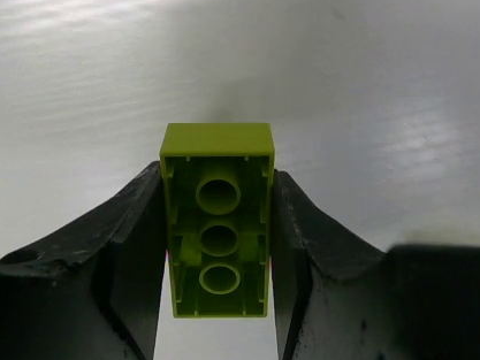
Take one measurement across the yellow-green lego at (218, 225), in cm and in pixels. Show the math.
Real size ≈ 6.1 cm
Endpoints: (218, 124), (218, 316)
Size in the image = 316 − 124 = 192 px
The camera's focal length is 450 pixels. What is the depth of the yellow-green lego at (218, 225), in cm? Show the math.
Distance = focal length × real size ÷ size in the image = 450 × 6.1 ÷ 192 = 14.3 cm
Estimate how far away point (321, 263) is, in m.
0.070
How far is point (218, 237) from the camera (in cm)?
13.8
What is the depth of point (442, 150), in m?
0.184
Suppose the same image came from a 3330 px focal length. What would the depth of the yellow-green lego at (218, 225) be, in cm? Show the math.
Distance = focal length × real size ÷ size in the image = 3330 × 6.1 ÷ 192 = 105.8 cm
